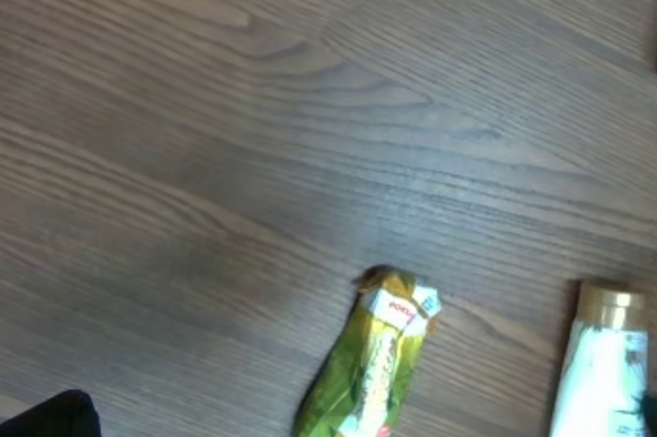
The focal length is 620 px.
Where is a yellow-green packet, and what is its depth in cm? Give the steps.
Location: (354, 403)
Endpoints: (326, 361), (404, 391)
Size in pixels = √((404 - 326)² + (391 - 361)²) = 84 px
Physical size ≈ 5.4 cm
Distance from the camera = focal length × physical size / size in pixels = 620 × 5.4 / 84 = 39.9 cm
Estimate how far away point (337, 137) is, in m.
0.416
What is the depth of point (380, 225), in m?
0.423
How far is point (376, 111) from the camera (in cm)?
42.0
